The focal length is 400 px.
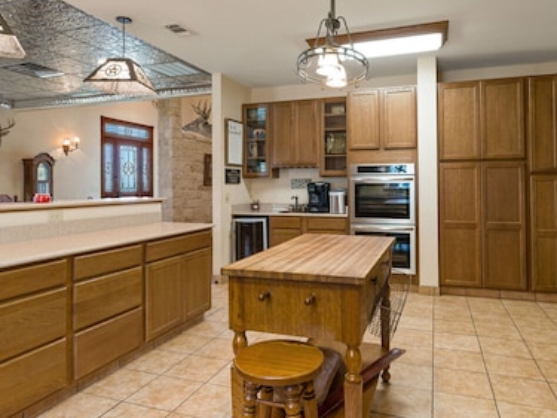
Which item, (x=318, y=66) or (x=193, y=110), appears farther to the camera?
(x=193, y=110)

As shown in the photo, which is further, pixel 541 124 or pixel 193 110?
pixel 193 110

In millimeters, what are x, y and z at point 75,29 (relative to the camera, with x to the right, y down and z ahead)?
(-2090, -1870, 4061)

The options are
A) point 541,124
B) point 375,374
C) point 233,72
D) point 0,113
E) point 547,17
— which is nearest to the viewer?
point 375,374

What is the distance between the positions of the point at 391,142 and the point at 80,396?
3.81m

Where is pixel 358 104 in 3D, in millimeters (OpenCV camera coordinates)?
(998, -1291, 4742)

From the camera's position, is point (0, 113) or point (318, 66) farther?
point (0, 113)

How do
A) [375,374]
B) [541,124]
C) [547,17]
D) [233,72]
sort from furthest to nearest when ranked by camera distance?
[233,72] > [541,124] > [547,17] > [375,374]

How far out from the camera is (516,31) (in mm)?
3555

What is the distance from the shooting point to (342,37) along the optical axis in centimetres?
353

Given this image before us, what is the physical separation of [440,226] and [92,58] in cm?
482

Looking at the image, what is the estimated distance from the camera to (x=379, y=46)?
3.62 metres

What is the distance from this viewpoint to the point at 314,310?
5.44ft

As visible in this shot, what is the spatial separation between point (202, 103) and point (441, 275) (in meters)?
5.78

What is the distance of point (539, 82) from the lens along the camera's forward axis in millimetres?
3995

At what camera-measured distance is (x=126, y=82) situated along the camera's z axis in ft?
11.0

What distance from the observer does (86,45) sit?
456cm

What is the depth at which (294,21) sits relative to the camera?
340 centimetres

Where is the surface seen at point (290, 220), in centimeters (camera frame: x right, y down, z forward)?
(17, 13, 515)

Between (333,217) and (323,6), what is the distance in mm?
2543

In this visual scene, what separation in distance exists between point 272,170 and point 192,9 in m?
2.72

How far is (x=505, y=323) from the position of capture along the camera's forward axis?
12.0 ft

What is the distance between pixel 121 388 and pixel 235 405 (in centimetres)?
115
